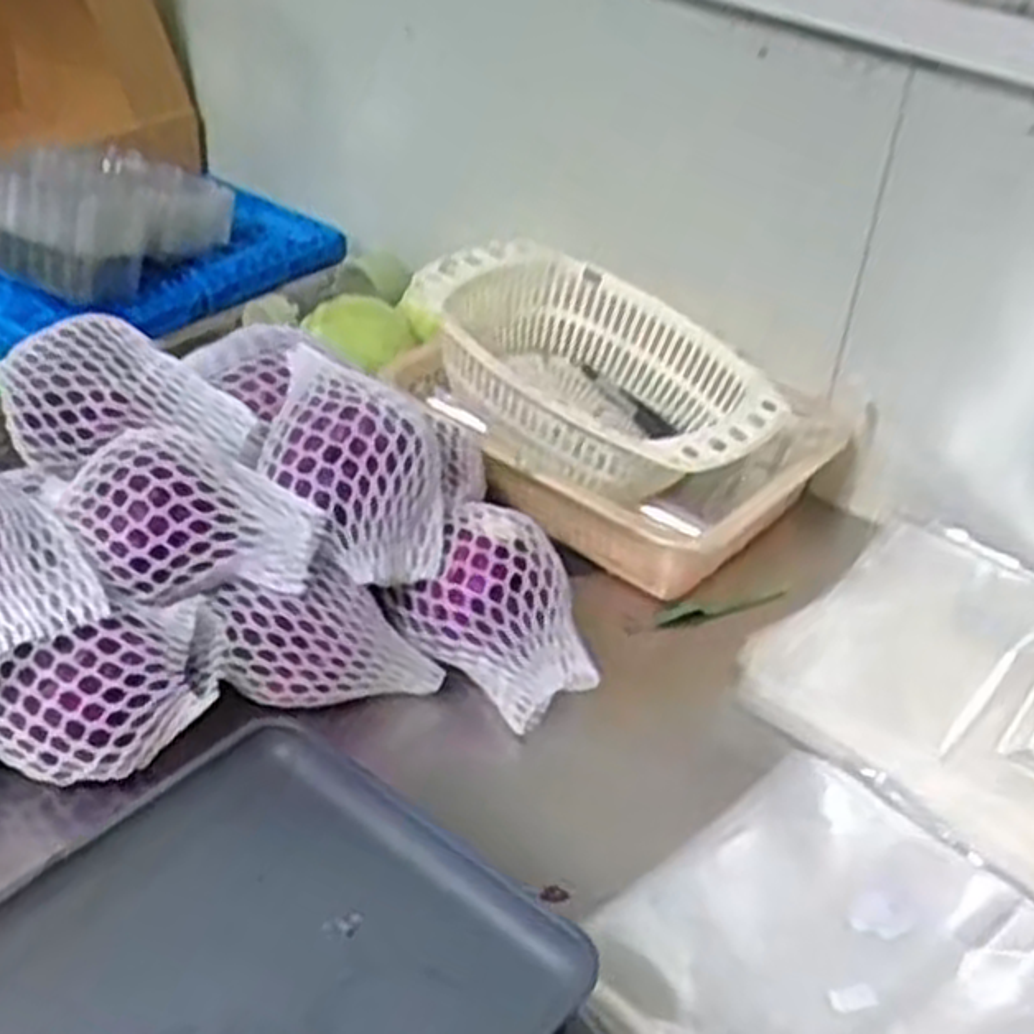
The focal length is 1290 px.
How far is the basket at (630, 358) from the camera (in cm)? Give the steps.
Edges: (455, 285), (735, 463)
Actual size ≈ 28.2 cm
Apparent size = sqrt((735 - 455)^2 + (463 - 285)^2) = 332 px
Depth = focal length * actual size / apparent size = 1290 * 28.2 / 332 = 109.6 cm
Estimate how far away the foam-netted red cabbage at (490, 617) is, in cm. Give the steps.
Edges: (444, 548), (599, 682)
Actual size ≈ 15.0 cm
Apparent size = sqrt((599 - 444)^2 + (682 - 548)^2) = 205 px
Depth = focal length * actual size / apparent size = 1290 * 15.0 / 205 = 94.4 cm
